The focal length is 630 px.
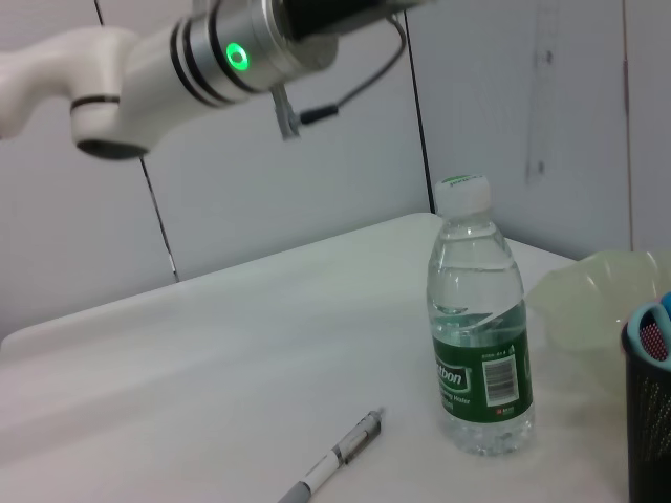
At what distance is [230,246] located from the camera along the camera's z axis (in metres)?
0.88

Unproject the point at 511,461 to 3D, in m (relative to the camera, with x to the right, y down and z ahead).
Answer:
(0.106, 0.131, 0.402)

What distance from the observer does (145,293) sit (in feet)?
2.73

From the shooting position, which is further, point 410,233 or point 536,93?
point 410,233

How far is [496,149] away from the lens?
2.599 ft

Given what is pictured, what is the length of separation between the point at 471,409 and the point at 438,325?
5.7 cm

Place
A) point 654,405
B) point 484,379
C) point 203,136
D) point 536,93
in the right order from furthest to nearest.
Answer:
point 203,136 → point 536,93 → point 484,379 → point 654,405

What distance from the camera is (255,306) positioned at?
72.4cm

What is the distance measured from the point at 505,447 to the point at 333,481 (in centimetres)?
11.2

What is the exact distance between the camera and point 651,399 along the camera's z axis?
0.30 m

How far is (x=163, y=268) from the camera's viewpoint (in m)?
0.85

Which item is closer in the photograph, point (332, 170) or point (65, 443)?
point (65, 443)

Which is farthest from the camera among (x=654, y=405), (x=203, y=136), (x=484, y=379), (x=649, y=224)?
(x=203, y=136)

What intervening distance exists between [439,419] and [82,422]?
11.95 inches

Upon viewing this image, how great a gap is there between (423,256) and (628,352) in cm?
48.1

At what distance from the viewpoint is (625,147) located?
0.60 m

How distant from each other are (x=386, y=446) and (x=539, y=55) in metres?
0.45

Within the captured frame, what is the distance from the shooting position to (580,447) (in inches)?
15.91

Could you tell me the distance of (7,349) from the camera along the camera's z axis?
730 millimetres

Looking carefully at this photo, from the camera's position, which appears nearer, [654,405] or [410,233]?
[654,405]

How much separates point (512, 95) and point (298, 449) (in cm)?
48.2

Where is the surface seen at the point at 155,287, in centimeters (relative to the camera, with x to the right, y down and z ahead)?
(-25.2, 4.7, 85.8)

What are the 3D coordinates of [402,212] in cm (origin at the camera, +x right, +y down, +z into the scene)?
(9.2, -6.3, 98.0)
